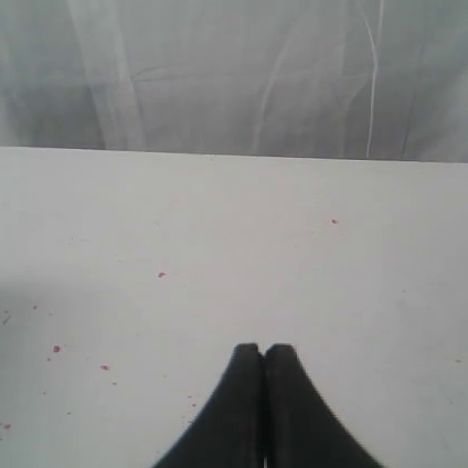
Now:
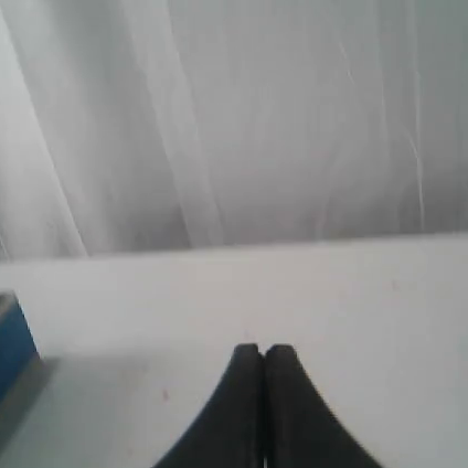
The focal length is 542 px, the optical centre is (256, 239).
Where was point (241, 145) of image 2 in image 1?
[167, 18]
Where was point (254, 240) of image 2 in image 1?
[179, 136]
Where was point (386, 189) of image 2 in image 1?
[336, 89]
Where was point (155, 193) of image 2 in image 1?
[57, 70]
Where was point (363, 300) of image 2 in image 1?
[301, 232]
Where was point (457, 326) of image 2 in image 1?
[402, 273]
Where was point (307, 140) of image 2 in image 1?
[249, 21]
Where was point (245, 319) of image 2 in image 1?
[163, 247]
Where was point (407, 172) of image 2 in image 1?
[362, 72]
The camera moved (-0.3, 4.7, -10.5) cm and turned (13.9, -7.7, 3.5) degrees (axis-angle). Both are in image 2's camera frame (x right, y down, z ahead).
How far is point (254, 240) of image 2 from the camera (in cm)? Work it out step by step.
Match in image 1: (179, 136)
Lens distortion: small
Without the rotation = (179, 136) rotated by (-13.9, 7.7, -3.5) degrees = (251, 272)
Parallax in y = 272 − 240 = 32 px
Pixels from centre = 272 − 239 = 33 px
Depth = (focal length × move down − pixels from centre × move ahead) / parallax = (542 × 4.7 − 33 × (-10.5)) / 32 = (2547.4 − (-346.5)) / 32 = 2893.9 / 32 = 90.4 cm
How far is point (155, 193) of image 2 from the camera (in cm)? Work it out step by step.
Match in image 1: (57, 70)
Lens distortion: small
Without the rotation = (57, 70) rotated by (-13.9, 7.7, -3.5) degrees = (137, 220)
Parallax in y = 220 − 193 = 27 px
Pixels from centre = 220 − 239 = -19 px
Depth = (focal length × move down − pixels from centre × move ahead) / parallax = (542 × 4.7 − (-19) × (-10.5)) / 27 = (2547.4 − 199.5) / 27 = 2347.9 / 27 = 87.0 cm
